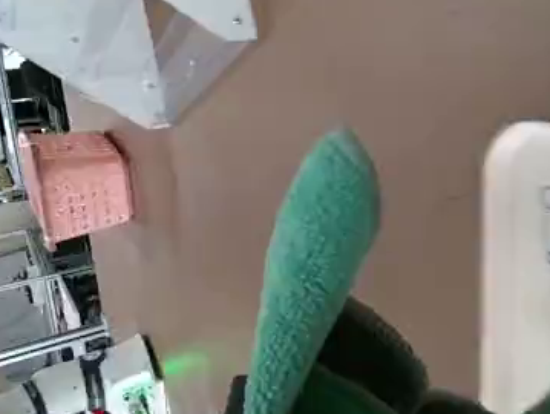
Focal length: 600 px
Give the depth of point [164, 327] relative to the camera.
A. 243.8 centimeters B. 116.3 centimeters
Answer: B
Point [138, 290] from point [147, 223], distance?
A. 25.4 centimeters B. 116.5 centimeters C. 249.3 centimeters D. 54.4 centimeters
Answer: A
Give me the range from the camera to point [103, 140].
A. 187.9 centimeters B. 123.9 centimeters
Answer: B
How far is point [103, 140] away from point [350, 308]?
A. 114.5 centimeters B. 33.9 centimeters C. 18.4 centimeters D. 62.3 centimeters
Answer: A
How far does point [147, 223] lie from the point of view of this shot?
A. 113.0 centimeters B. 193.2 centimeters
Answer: A
